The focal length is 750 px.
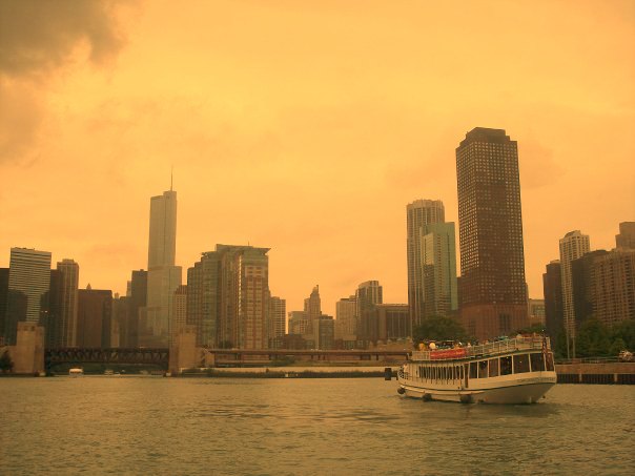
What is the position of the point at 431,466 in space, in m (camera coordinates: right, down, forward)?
(6.59, 13.18, 43.31)

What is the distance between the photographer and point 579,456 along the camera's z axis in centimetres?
4569

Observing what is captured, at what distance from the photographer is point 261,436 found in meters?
59.4

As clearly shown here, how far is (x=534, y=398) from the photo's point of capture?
7500cm

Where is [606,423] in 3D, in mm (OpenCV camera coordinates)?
(23773, 15329, 61750)

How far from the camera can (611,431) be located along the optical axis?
56875 millimetres

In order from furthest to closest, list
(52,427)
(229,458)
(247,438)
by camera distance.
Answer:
(52,427), (247,438), (229,458)

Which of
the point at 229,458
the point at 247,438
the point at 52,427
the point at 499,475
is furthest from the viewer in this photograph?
the point at 52,427

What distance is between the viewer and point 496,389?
74.8 m

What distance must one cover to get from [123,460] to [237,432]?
1683cm

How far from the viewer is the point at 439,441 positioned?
52.9 m

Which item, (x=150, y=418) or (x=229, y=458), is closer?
(x=229, y=458)

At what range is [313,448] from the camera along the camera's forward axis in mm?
51781

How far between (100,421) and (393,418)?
94.7 feet

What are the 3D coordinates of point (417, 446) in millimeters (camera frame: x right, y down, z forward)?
(6877, 14258, 51344)

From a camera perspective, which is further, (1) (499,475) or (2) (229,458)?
(2) (229,458)

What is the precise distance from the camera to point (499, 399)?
2997 inches

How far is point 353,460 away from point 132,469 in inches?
518

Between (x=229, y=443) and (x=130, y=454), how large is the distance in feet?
25.9

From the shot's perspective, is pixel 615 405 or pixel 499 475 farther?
pixel 615 405

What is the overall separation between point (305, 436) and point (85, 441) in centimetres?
1681

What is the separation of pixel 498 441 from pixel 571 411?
2474 centimetres

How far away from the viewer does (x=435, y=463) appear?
44.0 meters
